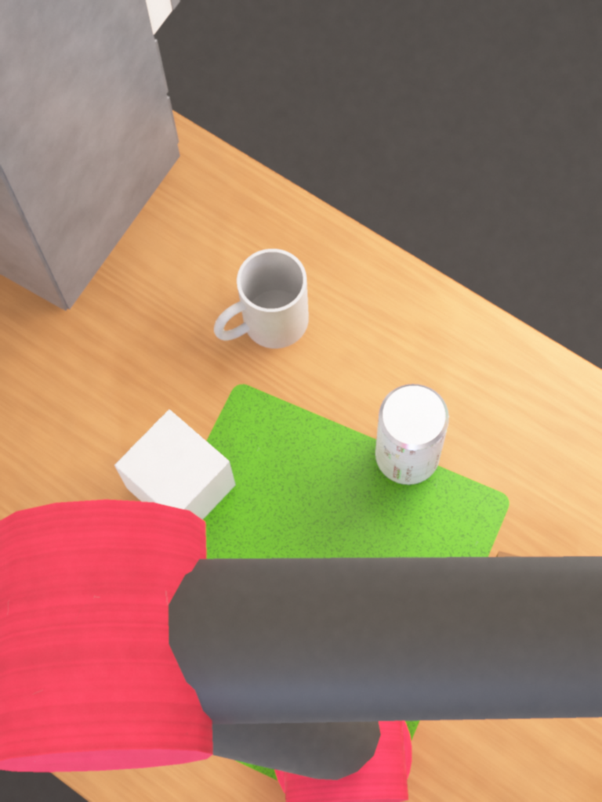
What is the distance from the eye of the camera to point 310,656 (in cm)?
56.4

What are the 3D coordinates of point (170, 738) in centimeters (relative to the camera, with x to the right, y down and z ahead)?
(-5.5, 14.3, 54.5)

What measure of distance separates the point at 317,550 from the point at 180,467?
165 mm

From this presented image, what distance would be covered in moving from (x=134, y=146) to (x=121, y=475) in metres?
0.342

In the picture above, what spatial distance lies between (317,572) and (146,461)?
2.236 ft

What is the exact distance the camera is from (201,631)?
56.1 centimetres

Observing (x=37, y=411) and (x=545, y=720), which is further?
(x=37, y=411)

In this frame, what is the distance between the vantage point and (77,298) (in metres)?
1.398

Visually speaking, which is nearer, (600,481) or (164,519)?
(164,519)

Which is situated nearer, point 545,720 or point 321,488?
point 545,720

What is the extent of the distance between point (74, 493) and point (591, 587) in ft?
2.699

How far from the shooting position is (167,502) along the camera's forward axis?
4.043 feet

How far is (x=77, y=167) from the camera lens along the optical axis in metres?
1.242

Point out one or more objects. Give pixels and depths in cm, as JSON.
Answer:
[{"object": "can", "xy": [411, 433], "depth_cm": 120.7}]

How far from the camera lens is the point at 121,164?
4.363 ft

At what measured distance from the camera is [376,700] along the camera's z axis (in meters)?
0.574

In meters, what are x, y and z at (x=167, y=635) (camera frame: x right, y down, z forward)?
(-0.058, 0.102, 0.559)

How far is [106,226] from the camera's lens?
1.372 metres
